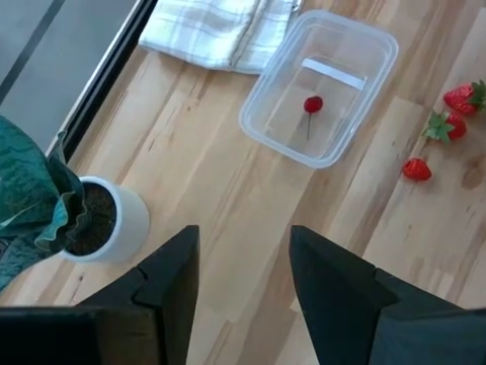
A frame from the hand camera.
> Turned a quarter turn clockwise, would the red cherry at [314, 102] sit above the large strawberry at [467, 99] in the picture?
Yes.
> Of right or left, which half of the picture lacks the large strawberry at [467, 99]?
Left.
